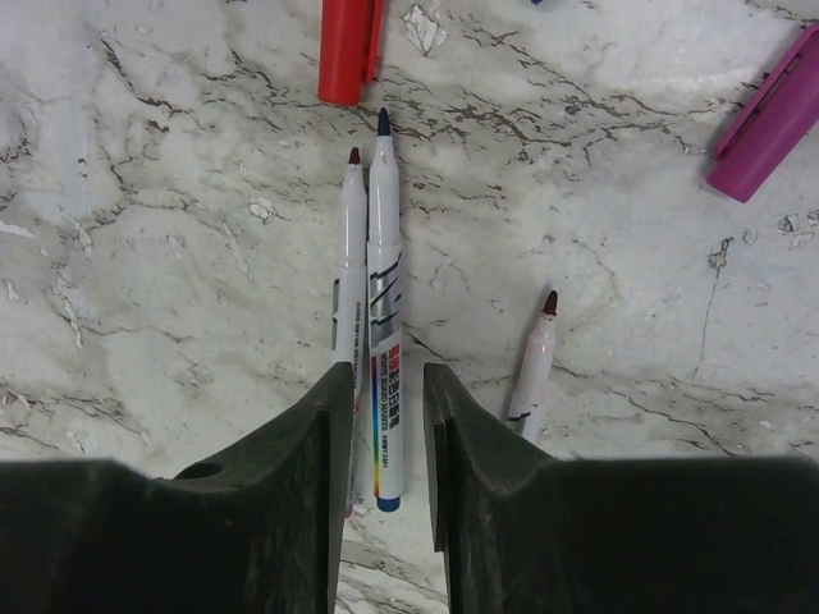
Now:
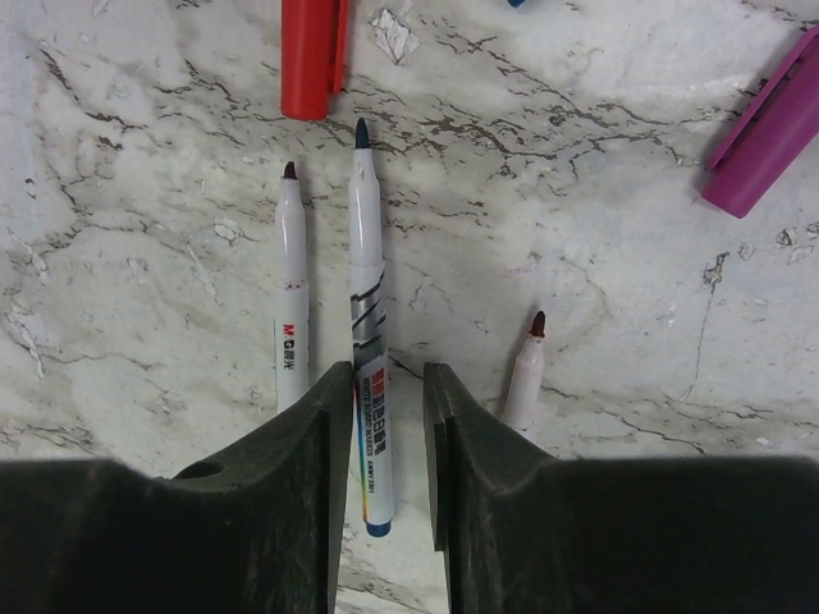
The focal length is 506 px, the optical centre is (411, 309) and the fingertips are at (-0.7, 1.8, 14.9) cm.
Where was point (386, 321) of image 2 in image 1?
[403, 299]
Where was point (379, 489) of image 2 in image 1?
[392, 464]
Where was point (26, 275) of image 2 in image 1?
[72, 250]
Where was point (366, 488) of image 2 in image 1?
[379, 462]
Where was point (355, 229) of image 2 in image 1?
[374, 210]
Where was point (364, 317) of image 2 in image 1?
[381, 295]
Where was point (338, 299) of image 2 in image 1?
[359, 277]
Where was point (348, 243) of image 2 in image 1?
[368, 224]
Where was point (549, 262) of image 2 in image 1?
[562, 245]
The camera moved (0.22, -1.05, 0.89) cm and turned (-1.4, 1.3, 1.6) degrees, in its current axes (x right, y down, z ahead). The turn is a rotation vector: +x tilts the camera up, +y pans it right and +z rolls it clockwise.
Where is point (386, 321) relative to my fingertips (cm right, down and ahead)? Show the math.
Match in image 1: (403, 299)
Lens distortion: small
Corrected for the turn = (403, 299) rotated by (1.4, -1.3, -1.6) degrees = (391, 287)
Disparity in y = 287 - 321 = -34 px
Pixels from centre = 287 - 309 = -22 px
Depth = (focal length * move down - pixels from centre * move ahead) / disparity = (506 * (-1.05) - (-22) * 0.89) / (-34) = (-531.3 - (-19.58)) / (-34) = -511.72 / (-34) = 15.1 cm
Right of the camera = (x - centre x) * depth / focal length = (386 - 411) * 15.1 / 506 = -0.7 cm
Down from the camera = (y - centre y) * depth / focal length = (321 - 309) * 15.1 / 506 = 0.4 cm
From the fingertips = (right, down, depth) - fingertips = (-0.7, 0.4, 15.1) - (-0.7, 1.8, 14.9) = (0.0, -1.4, 0.2) cm
If I closed now, would that point be between the fingertips? maybe
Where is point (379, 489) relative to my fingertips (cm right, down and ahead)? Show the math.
Match in image 1: (392, 464)
Lens distortion: small
Corrected for the turn = (392, 464) rotated by (1.4, -1.3, -1.6) degrees = (385, 451)
Disparity in y = 451 - 489 = -38 px
Pixels from centre = 451 - 309 = 142 px
Depth = (focal length * move down - pixels from centre * move ahead) / disparity = (506 * (-1.05) - 142 * 0.89) / (-38) = (-531.3 - 126.38) / (-38) = -657.68 / (-38) = 17.3 cm
Right of the camera = (x - centre x) * depth / focal length = (379 - 411) * 17.3 / 506 = -1.1 cm
Down from the camera = (y - centre y) * depth / focal length = (489 - 309) * 17.3 / 506 = 6.2 cm
From the fingertips = (right, down, depth) - fingertips = (-1.1, 6.2, 17.3) - (-0.7, 1.8, 14.9) = (-0.4, 4.4, 2.4) cm
If I closed now, would that point be between the fingertips? no
